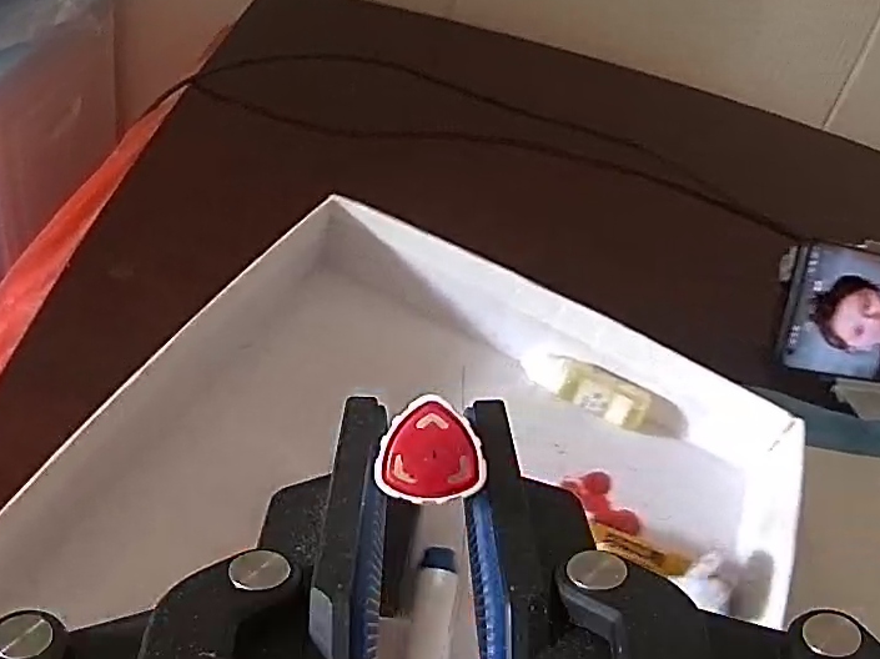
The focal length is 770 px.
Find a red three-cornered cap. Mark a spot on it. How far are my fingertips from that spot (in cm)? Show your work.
Where the fingertips would meet: pixel (417, 445), depth ≈ 13.1 cm
Red three-cornered cap: pixel (428, 454), depth ≈ 10.0 cm
Ahead = object depth - fingertip depth = 10.0 - 13.1 = -3.1 cm
Right of the fingertips ≈ 0.2 cm
Down from the fingertips ≈ -0.7 cm
Distance = √(ahead² + right² + down²) = √((-3.1)² + 0.2² + (-0.7)²) = 3.2 cm
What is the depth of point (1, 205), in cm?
57.4
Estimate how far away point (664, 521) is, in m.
0.310
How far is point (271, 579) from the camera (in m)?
0.079
